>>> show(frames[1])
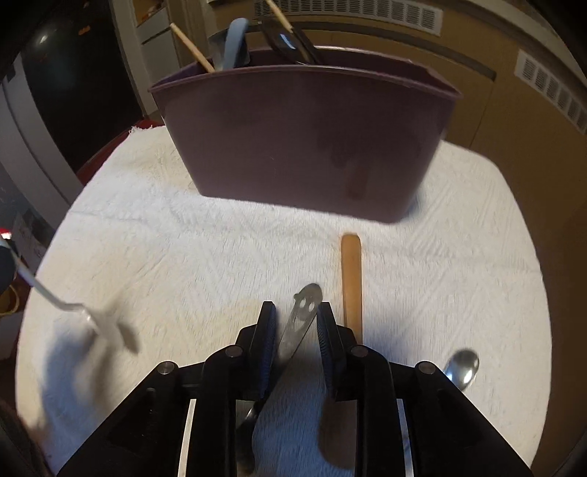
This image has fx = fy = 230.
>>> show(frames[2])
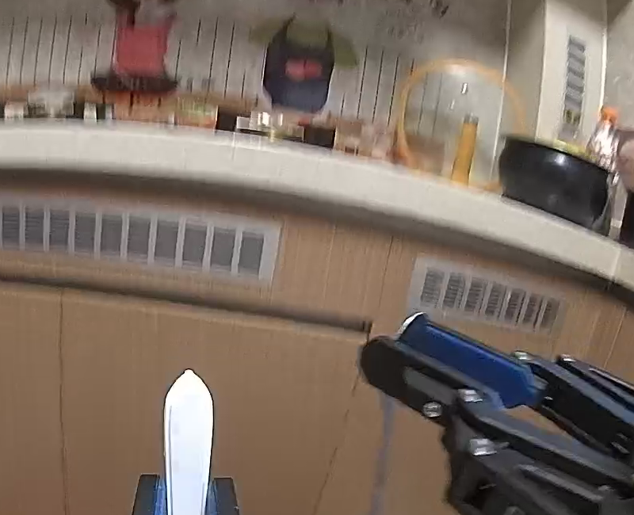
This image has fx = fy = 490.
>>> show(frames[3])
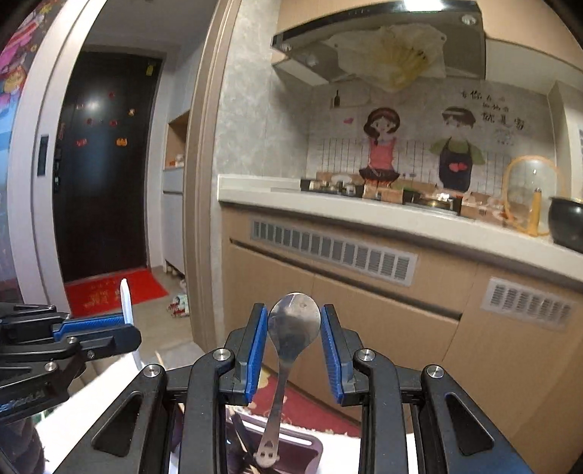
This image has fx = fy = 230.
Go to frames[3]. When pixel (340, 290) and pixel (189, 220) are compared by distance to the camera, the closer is pixel (340, 290).
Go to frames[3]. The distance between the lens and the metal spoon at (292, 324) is 13 cm.
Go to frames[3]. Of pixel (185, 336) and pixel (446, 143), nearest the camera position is pixel (446, 143).
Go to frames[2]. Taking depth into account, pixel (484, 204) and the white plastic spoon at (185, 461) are 62 cm apart.
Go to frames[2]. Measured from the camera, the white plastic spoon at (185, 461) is 11 cm away.
